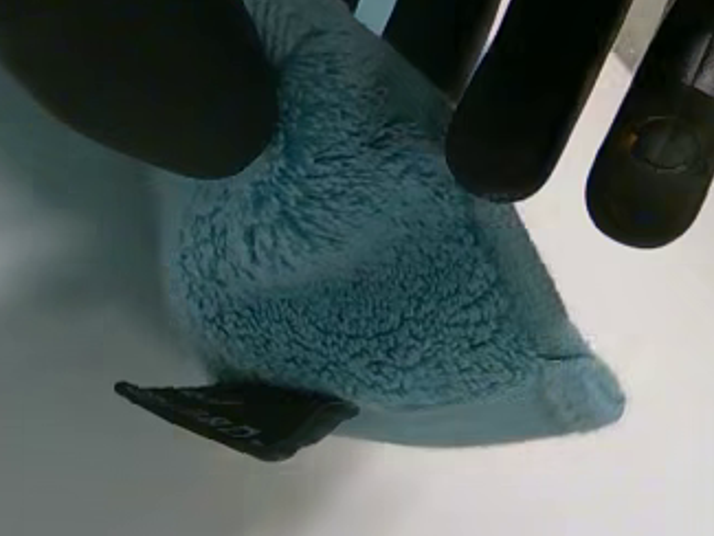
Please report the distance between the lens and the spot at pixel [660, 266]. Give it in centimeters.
The camera is 48.7cm from the spot at pixel [660, 266].
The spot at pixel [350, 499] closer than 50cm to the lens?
Yes.
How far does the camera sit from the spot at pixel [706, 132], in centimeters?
Roughly 11.6cm from the viewpoint.
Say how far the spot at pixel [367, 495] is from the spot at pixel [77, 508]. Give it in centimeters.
Close to 8.7cm.
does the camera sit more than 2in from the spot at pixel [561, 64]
Yes.
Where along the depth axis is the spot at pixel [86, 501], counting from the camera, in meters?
It's 0.202m away.
